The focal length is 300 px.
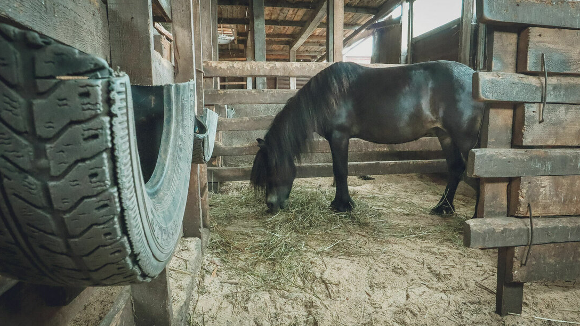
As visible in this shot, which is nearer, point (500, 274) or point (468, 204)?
point (500, 274)

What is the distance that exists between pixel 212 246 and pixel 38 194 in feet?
6.06

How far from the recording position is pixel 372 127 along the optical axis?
2.99m

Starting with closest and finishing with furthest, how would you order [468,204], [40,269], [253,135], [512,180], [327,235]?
[40,269] → [512,180] → [327,235] → [468,204] → [253,135]

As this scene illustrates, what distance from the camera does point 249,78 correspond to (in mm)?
9951

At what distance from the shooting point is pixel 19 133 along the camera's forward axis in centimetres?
35

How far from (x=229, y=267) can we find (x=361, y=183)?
3.13 meters

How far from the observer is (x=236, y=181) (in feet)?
15.0

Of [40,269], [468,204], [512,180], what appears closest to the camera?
[40,269]

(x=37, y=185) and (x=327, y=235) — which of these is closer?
(x=37, y=185)

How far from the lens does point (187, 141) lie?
3.06ft

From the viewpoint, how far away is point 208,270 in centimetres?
178

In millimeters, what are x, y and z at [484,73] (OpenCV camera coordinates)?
(801, -370, 1256)

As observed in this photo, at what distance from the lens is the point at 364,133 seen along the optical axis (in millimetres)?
3078

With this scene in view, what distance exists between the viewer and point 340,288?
5.38 feet

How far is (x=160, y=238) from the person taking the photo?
1.88 feet

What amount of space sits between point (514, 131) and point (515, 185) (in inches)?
9.5

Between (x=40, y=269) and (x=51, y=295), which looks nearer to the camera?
(x=40, y=269)

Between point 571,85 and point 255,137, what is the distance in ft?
13.3

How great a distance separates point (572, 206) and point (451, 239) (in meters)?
1.04

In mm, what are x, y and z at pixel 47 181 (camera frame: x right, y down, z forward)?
(-302, 23, 372)

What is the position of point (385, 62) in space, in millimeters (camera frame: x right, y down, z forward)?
(2251, -2389, 7200)

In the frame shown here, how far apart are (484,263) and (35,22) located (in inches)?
94.8
